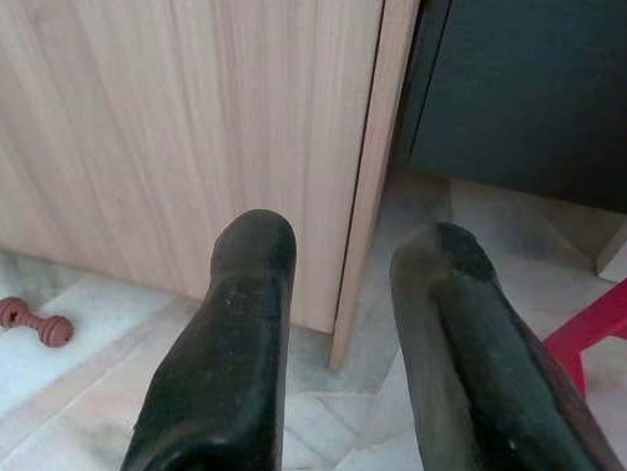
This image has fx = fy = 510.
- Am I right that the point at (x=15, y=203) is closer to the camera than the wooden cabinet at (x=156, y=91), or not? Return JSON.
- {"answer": false}
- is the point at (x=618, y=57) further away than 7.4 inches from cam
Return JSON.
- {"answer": true}
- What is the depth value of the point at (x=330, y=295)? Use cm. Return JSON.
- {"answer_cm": 51.3}
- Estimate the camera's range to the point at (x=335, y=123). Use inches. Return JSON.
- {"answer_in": 13.5}
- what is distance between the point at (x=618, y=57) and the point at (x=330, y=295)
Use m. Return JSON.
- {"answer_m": 0.332}
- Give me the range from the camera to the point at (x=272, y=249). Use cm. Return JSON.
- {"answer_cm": 8.9}
